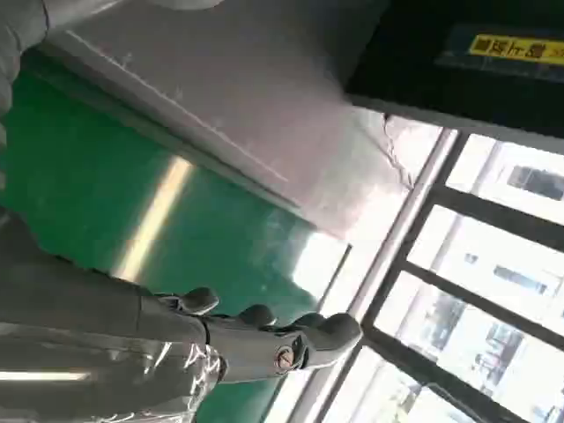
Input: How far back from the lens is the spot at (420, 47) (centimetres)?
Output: From the lens, the spot at (420, 47) is about 44.4 centimetres away.
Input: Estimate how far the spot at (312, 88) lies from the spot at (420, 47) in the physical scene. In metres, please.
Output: The direct distance between the spot at (420, 47) and the spot at (312, 88) works out to 0.131 metres.
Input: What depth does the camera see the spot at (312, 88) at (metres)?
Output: Relative to the camera, the spot at (312, 88) sits at a depth of 0.452 metres.
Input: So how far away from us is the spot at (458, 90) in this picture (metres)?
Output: In camera coordinates, the spot at (458, 90) has a depth of 0.415 metres.
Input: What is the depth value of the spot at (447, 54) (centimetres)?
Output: The spot at (447, 54) appears at a camera distance of 42.7 centimetres.
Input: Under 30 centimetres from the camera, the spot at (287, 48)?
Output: No
